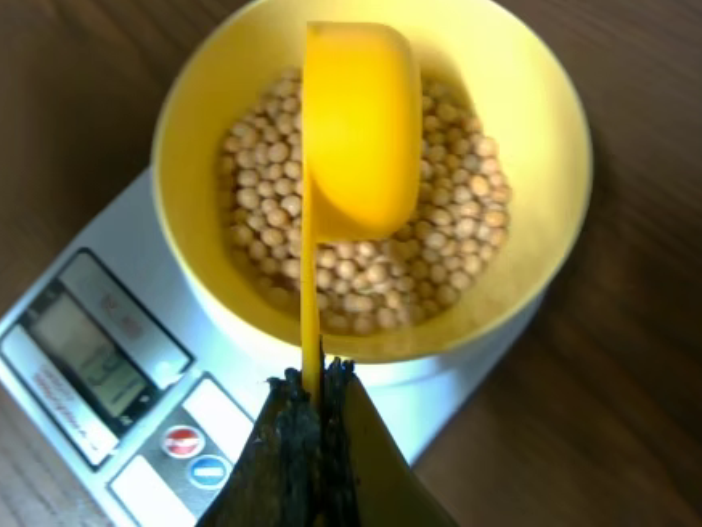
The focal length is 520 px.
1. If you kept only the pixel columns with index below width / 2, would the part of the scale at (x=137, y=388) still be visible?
yes
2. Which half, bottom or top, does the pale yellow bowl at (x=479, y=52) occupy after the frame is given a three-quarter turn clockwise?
top
